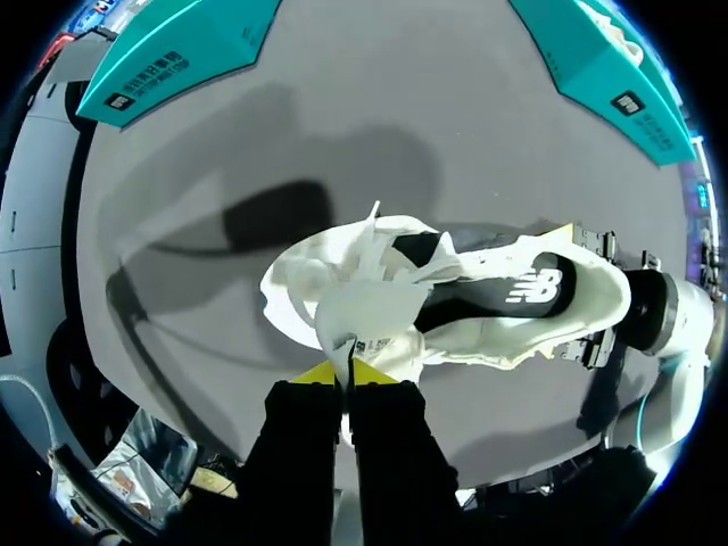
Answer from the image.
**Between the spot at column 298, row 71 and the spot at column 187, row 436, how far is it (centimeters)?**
It comes to 62 centimeters.

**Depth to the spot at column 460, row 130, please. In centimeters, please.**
It's 19 centimeters away.

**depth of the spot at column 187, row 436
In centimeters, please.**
Depth: 30 centimeters.

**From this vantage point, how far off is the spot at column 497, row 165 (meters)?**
It's roughly 0.19 meters from the lens.

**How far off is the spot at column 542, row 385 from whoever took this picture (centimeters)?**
Around 21 centimeters.

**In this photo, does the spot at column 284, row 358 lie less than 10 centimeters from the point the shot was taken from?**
No.

